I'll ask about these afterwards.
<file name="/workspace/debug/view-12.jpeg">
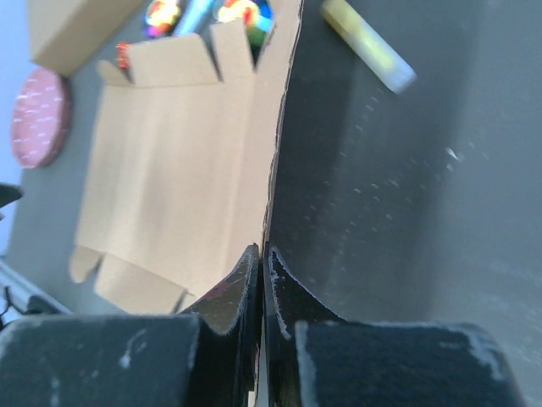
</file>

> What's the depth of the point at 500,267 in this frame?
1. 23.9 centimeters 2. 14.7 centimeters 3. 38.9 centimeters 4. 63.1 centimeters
1
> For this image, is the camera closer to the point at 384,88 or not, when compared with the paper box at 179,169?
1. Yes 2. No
1
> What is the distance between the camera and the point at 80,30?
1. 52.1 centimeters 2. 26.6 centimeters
1
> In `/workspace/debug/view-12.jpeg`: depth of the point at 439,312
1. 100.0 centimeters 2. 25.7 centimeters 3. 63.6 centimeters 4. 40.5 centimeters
2
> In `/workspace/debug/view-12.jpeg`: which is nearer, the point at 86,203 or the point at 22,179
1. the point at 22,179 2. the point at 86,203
2
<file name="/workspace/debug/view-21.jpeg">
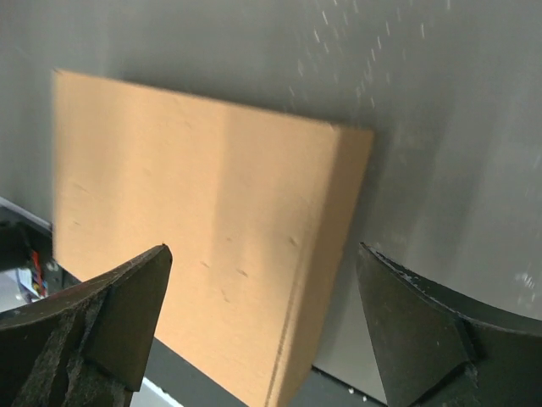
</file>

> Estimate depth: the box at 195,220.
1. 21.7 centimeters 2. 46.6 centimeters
1
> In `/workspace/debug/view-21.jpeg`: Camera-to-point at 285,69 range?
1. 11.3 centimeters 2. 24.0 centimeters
2
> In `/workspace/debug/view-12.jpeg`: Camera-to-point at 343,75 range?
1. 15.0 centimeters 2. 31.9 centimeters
2
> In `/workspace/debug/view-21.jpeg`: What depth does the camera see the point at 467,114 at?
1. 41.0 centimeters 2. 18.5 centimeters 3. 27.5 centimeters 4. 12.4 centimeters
2
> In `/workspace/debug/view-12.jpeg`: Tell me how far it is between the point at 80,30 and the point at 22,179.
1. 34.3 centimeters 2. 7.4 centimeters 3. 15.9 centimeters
1
